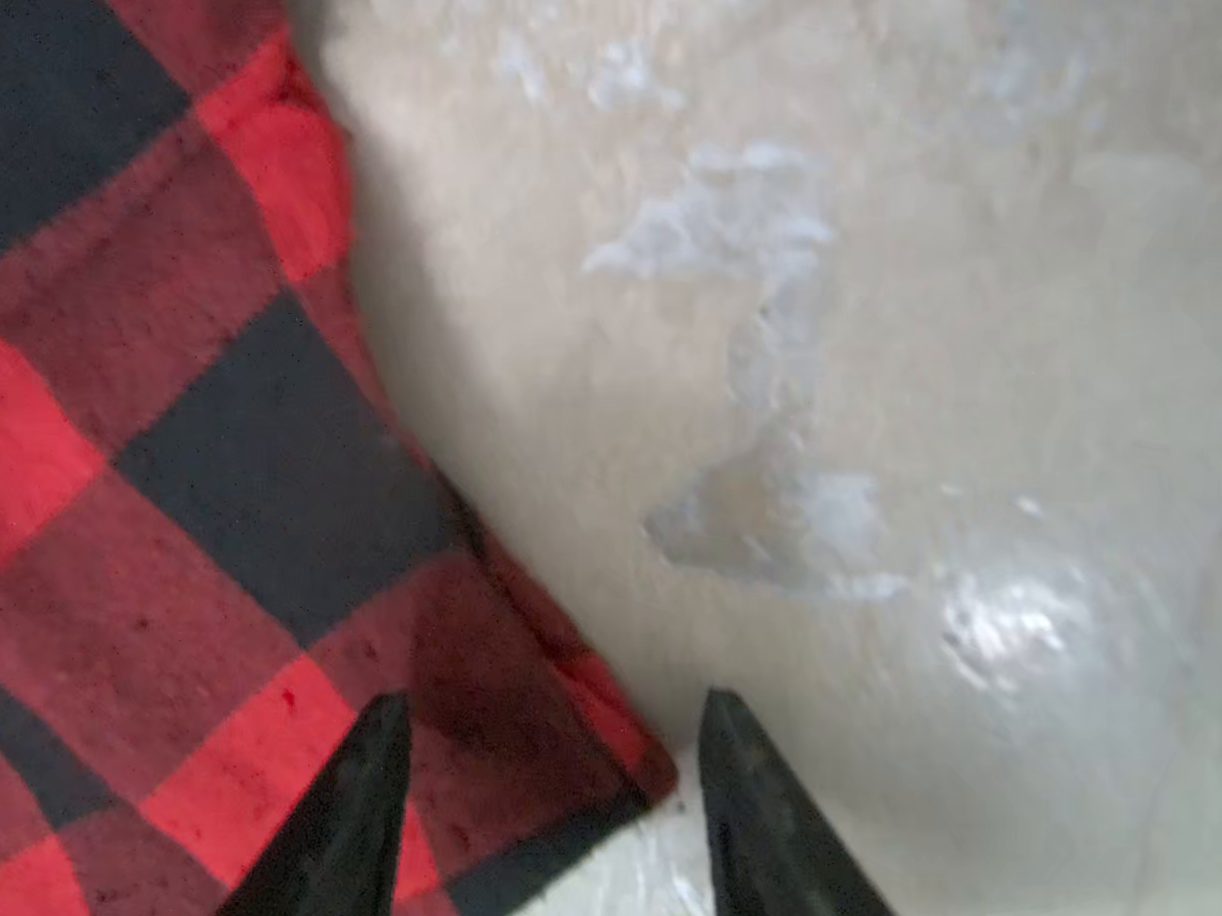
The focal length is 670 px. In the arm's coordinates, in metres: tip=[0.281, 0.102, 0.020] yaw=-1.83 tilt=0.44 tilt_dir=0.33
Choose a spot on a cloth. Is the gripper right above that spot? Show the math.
Cloth: pixel (43, 539)
Where the gripper would land: (554, 725)
Offset right in the picture: about -0.077 m
Offset up in the picture: about 0.024 m
Picture right, in the arm's axes = (cos(yaw), sin(yaw)) = (cos(-1.83), sin(-1.83)) = (-0.256, -0.967)
Picture up, in the arm's axes = (-sin(yaw), cos(yaw)) = (0.967, -0.256)
Move = offset right * picture right + offset up * picture up = -0.077 * (-0.256, -0.967) + 0.024 * (0.967, -0.256) = (0.043, 0.068) m
Goal = tip + move = (0.281, 0.102) + (0.043, 0.068) = (0.324, 0.170) m
Length of the move = sqrt(0.043^2 + 0.068^2) = 0.080 m
Lined up (within 0.02 m)? 0.080 >= 0.02, so no
